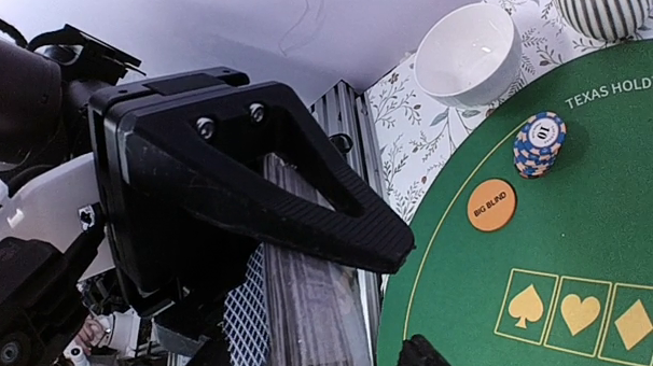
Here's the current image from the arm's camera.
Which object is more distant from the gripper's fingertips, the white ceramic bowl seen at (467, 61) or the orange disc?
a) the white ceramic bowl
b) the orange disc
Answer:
a
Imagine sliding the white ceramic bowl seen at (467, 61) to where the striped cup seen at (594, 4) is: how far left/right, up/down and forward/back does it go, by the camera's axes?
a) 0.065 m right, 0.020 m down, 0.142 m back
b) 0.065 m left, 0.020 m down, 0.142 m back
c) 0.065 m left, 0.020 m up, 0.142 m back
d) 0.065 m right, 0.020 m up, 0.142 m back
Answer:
d
